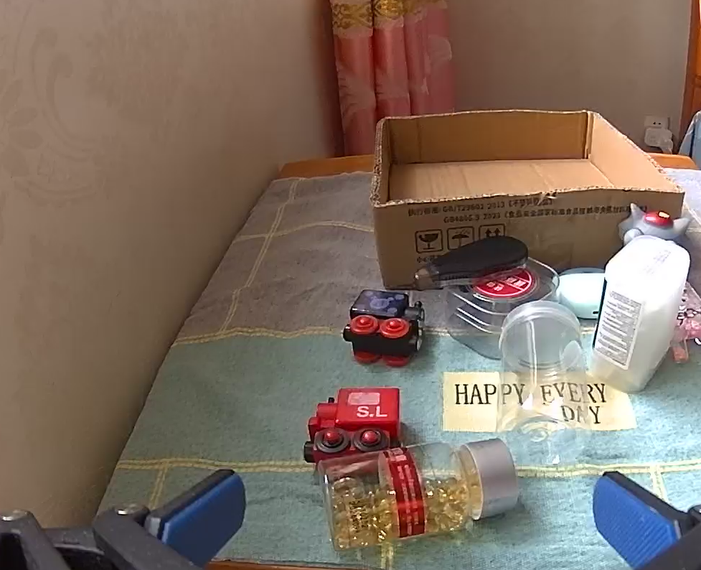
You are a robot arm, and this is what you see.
Question: Depth reading at the spot at pixel (538, 365) in centimetres? Roughly is fine. Leave out the unit.
Answer: 33

Question: Length of the straight line joining the spot at pixel (78, 494) and the red toy train at (355, 423) in centimetres? Roughly is fine. Leave out the unit.
Answer: 19

Question: Is the separation between the red toy train at (355, 423) and the camera under 70 cm? Answer yes or no.
Answer: Yes

